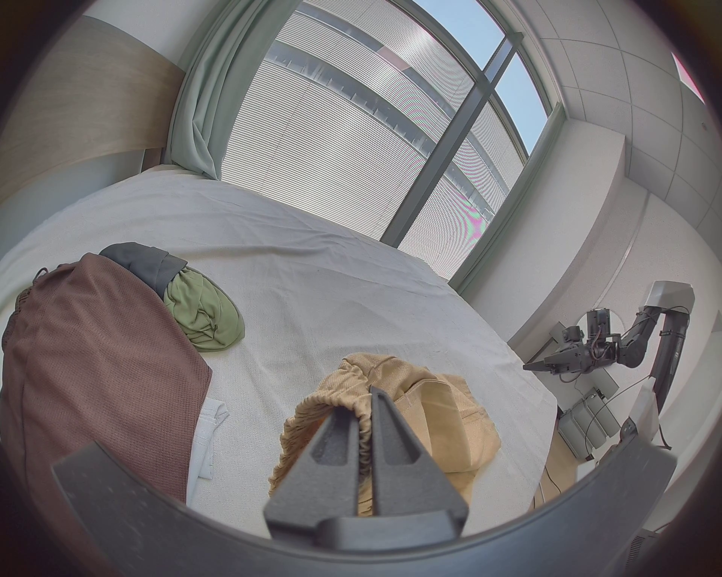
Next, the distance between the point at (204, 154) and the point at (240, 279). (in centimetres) 84.0 centimetres
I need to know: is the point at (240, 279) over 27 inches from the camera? no
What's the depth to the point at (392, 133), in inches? 42.0 inches
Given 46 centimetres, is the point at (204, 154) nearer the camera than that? no
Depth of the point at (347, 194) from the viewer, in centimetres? 122.8 centimetres
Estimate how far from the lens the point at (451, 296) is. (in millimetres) 1153 millimetres
